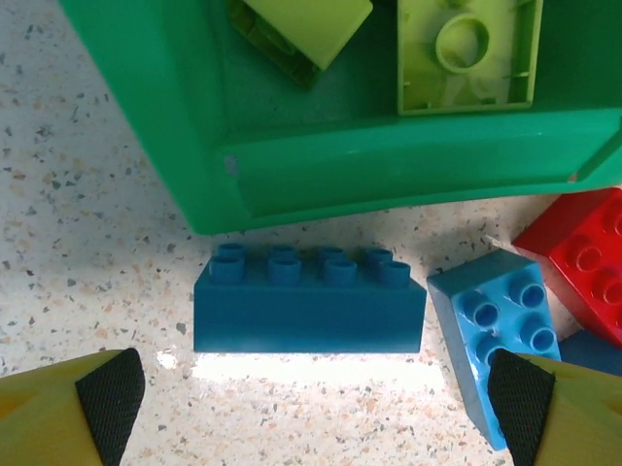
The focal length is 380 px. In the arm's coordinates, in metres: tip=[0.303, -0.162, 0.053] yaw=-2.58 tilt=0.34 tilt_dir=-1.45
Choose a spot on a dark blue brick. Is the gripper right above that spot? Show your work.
Dark blue brick: pixel (309, 306)
Going straight down, the gripper lands at: (310, 350)
Error right in the picture ≈ 0.000 m
Error up in the picture ≈ 0.013 m
Picture right, in the arm's axes = (cos(yaw), sin(yaw)) = (cos(-2.58), sin(-2.58)) = (-0.846, -0.533)
Picture up, in the arm's axes = (-sin(yaw), cos(yaw)) = (0.533, -0.846)
Move = error right × picture right + error up × picture up = 0.000 × (-0.846, -0.533) + 0.013 × (0.533, -0.846) = (0.007, -0.011) m
New position = tip + move = (0.303, -0.162) + (0.007, -0.011) = (0.310, -0.173) m
Distance to move = √(0.007² + (-0.011)²) = 0.013 m
Lined up (within 0.02 m)? 0.013 < 0.02, so yes
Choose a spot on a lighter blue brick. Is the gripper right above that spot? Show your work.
Lighter blue brick: pixel (496, 330)
Going straight down, the gripper lands at: (310, 350)
Error right in the picture ≈ 0.063 m
Error up in the picture ≈ -0.003 m
Picture right, in the arm's axes = (cos(yaw), sin(yaw)) = (cos(-2.58), sin(-2.58)) = (-0.846, -0.533)
Picture up, in the arm's axes = (-sin(yaw), cos(yaw)) = (0.533, -0.846)
Move = error right × picture right + error up × picture up = 0.063 × (-0.846, -0.533) + (-0.003) × (0.533, -0.846) = (-0.055, -0.031) m
New position = tip + move = (0.303, -0.162) + (-0.055, -0.031) = (0.248, -0.193) m
Distance to move = √((-0.055)² + (-0.031)²) = 0.063 m
Lined up (within 0.02 m)? 0.063 ≥ 0.02, so no
